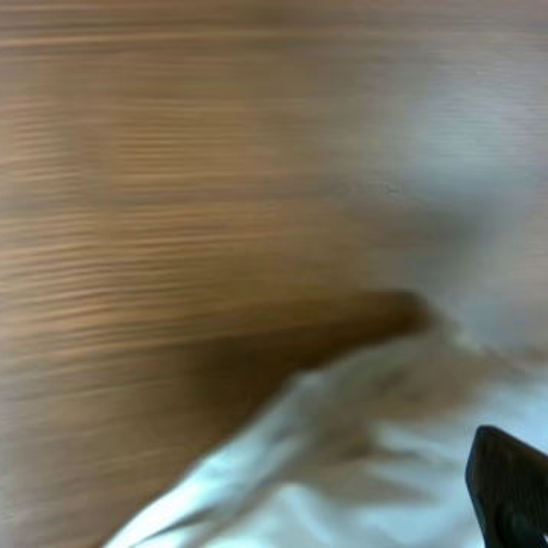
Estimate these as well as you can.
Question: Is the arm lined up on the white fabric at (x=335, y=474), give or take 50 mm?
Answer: no

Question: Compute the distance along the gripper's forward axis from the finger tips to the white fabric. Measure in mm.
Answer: roughly 85 mm

